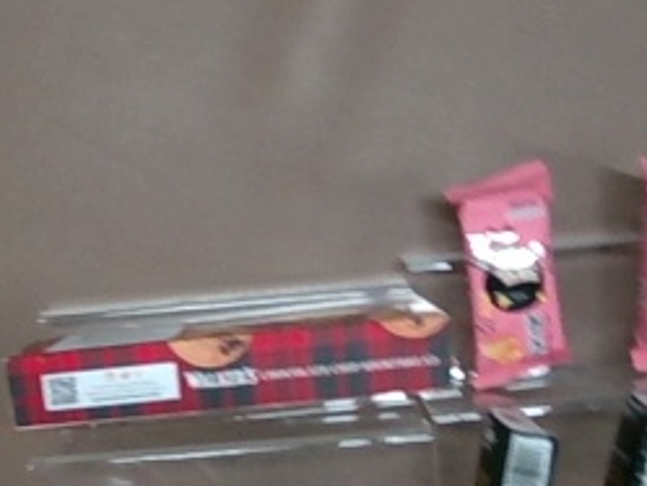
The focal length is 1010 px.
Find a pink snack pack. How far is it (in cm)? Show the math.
Location: (515, 323)
Edge pixels: (496, 175), (526, 375)
Apparent span = √((526 - 496)² + (375 - 175)²) = 202 px
Real span ≈ 11.6 cm
Depth = focal length × real span / apparent span = 1010 × 11.6 / 202 = 58.0 cm
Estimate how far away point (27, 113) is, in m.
0.641
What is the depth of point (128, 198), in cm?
64.2
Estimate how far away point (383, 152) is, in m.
0.629
